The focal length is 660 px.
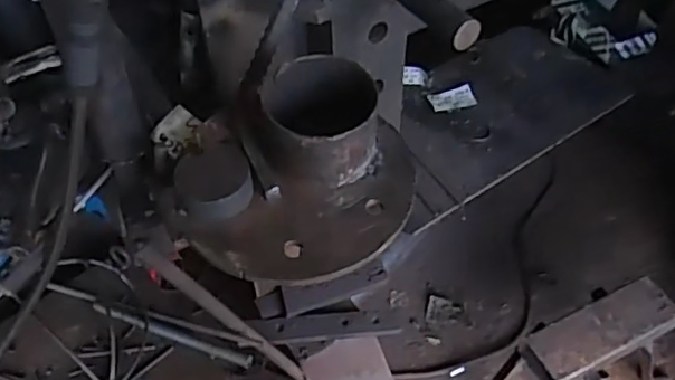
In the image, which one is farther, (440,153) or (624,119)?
(624,119)

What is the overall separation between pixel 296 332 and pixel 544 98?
2.292 ft

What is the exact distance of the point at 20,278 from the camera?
0.699 meters

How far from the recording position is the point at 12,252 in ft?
2.251

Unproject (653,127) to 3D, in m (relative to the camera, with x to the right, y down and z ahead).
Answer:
(0.759, -0.149, 1.596)

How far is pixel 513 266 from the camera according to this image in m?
1.632

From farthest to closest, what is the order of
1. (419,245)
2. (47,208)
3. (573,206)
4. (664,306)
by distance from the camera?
1. (573,206)
2. (419,245)
3. (664,306)
4. (47,208)

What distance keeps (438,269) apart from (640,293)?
0.530 m

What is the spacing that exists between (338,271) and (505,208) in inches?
49.54

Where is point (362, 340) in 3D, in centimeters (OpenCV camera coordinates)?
(4.7, 28.0, 123.5)

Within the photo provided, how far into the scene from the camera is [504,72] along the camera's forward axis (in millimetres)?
1484

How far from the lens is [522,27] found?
1601mm

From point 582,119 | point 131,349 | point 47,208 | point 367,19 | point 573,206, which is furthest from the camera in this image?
point 573,206

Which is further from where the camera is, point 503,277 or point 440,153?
point 503,277

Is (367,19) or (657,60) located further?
(657,60)

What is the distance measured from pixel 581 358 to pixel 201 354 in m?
0.651

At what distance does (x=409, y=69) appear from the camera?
4.750 feet

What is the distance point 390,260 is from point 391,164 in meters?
0.912

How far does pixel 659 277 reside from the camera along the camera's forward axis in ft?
5.405

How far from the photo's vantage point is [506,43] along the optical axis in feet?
5.134

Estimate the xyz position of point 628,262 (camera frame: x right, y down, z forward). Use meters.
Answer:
(0.753, 0.187, 1.719)

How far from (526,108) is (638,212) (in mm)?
529

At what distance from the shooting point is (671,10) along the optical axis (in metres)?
1.397
